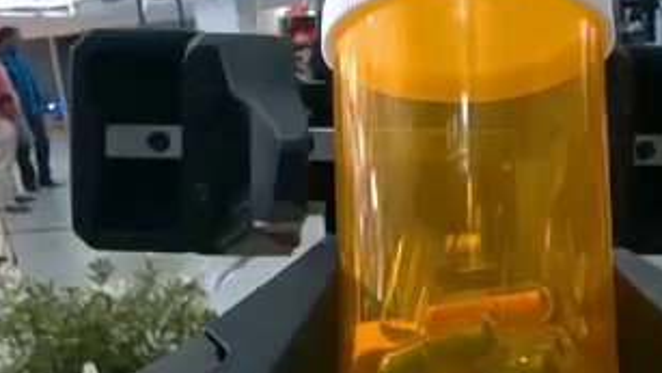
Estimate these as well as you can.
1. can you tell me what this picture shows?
a see-through orange pill bottle with a white cap and some capsules inside is up close between dark gripper parts, with greenery and people in the background.
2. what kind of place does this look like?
it looks like a large open space with a grey floor, some people standing off to the left and a leafy plant at the lower left.
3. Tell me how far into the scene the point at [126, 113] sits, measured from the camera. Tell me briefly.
Around 205 millimetres.
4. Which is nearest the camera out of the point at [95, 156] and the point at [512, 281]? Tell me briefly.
The point at [512, 281] is in front.
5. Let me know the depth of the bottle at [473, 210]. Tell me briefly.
Close to 86 millimetres.
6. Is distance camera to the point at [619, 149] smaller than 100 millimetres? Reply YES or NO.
NO
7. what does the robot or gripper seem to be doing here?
it seems to be holding or about to grip an orange pill bottle between its jaws.
